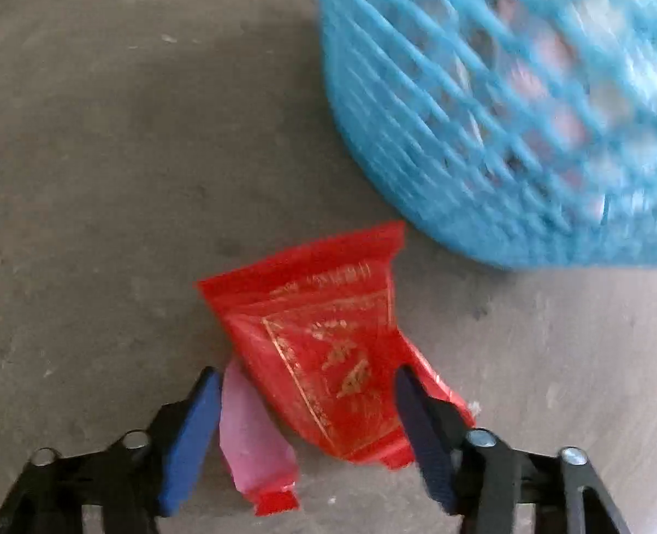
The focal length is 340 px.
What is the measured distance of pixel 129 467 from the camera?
5.3cm

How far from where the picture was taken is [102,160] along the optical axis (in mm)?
127

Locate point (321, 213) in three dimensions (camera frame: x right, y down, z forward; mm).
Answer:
(-3, -22, 137)

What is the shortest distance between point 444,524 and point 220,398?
0.129 meters

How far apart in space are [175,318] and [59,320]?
0.198 feet

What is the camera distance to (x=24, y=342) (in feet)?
0.357

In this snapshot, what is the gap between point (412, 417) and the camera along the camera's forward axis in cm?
9.4

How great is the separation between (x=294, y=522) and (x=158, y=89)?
215 millimetres

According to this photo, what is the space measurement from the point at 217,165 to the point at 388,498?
0.543 ft

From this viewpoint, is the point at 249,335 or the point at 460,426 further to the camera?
the point at 249,335

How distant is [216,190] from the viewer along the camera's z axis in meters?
0.132

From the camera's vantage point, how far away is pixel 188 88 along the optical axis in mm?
137

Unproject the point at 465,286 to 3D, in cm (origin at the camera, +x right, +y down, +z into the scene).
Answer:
(6.1, 0.8, 14.2)

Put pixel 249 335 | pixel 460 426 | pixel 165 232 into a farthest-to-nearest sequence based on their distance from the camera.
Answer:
1. pixel 165 232
2. pixel 249 335
3. pixel 460 426

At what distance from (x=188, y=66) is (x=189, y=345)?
137mm

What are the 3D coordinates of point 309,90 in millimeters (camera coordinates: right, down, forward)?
(-8, -84, 145)

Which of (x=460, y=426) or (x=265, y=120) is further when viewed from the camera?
(x=265, y=120)

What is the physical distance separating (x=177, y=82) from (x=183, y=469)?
16.4 cm

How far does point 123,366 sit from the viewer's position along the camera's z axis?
0.381 feet

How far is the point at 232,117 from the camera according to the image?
13.8cm

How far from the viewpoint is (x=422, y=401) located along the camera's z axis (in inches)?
3.49

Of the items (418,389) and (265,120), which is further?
(265,120)

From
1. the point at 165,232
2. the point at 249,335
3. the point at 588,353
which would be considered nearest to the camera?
the point at 249,335
